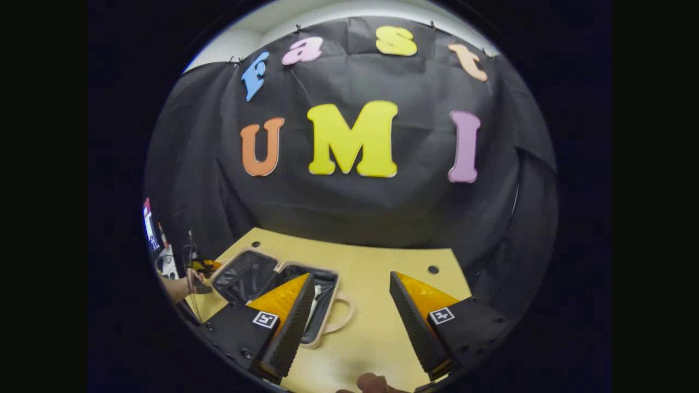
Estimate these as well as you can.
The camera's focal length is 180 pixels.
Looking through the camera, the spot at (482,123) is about 44.5 cm away.
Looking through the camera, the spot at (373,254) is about 71.5 cm away.
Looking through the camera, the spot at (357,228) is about 76.7 cm away.
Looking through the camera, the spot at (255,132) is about 65.6 cm away.
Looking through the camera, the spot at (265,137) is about 67.0 cm away.
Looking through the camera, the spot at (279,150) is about 70.5 cm away.
